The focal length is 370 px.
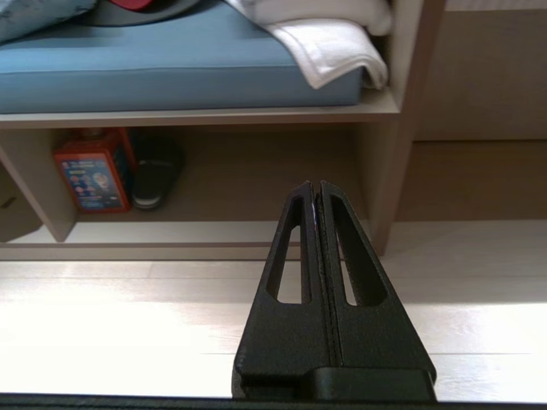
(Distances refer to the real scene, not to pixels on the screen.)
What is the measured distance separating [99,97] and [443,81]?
95.5cm

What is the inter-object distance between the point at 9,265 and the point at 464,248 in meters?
1.201

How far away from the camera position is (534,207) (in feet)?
3.405

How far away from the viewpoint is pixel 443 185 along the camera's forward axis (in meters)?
1.121

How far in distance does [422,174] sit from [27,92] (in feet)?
3.399

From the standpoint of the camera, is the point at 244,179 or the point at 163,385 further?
the point at 244,179

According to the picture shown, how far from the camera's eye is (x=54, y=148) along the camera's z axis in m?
0.912

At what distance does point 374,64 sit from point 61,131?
2.505 feet

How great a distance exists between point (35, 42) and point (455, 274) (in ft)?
3.396

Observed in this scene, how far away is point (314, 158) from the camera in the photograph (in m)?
1.141

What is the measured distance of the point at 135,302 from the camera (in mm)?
902

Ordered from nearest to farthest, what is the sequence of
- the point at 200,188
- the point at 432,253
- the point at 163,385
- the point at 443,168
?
the point at 163,385 → the point at 432,253 → the point at 200,188 → the point at 443,168

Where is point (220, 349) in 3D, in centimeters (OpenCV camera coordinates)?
(-11.4, 31.4, 80.5)

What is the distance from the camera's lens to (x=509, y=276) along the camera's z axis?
2.903 ft

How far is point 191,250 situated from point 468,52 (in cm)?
95.1

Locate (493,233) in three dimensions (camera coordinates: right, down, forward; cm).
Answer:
(59.1, 7.5, 98.1)

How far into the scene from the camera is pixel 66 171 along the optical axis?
92.6 centimetres

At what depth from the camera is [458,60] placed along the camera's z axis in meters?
1.072

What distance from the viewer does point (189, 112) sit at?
699mm

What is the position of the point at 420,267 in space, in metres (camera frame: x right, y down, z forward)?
(0.368, 0.155, 0.920)

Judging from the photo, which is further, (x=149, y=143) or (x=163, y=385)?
(x=149, y=143)

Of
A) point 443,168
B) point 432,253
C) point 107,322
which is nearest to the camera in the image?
point 107,322

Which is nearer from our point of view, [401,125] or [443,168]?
[401,125]
